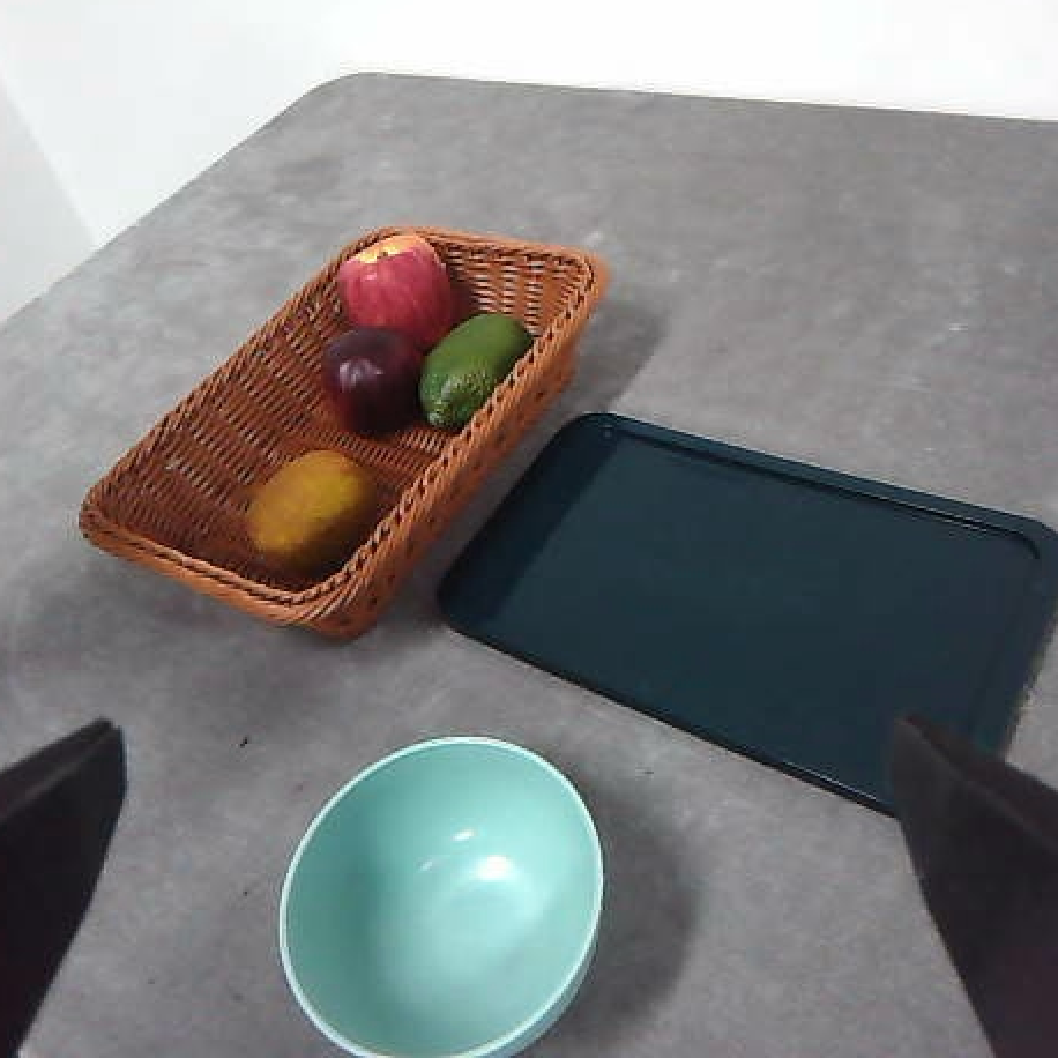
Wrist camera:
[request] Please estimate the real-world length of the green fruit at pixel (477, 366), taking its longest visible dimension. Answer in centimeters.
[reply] 7.7 cm
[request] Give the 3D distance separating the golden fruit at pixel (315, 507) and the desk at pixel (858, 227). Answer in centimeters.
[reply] 40.4 cm
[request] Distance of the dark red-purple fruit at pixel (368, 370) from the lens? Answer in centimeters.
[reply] 59.2 cm
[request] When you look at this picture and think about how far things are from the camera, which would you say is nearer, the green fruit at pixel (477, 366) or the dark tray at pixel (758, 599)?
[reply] the dark tray
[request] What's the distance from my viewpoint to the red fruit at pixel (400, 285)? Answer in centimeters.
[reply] 62.4 cm
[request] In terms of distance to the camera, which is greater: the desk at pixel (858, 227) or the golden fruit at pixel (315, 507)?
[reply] the desk
